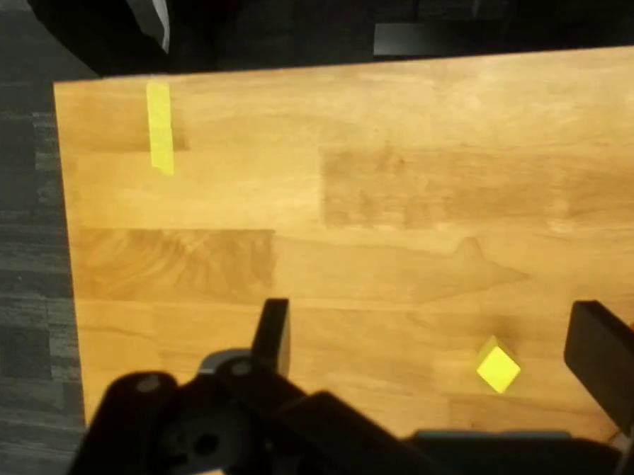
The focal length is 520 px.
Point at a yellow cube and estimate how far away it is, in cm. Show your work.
Position in the image: (499, 369)
Opposite edges: (480, 350), (513, 380)
Span in the image = √((513 − 480)² + (380 − 350)²) = 45 px
Actual span ≈ 3.6 cm
Depth = focal length × actual span ÷ span in the image = 520 × 3.6 ÷ 45 = 41.6 cm
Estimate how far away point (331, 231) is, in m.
0.487
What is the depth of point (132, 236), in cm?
53.4
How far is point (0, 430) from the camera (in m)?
1.646
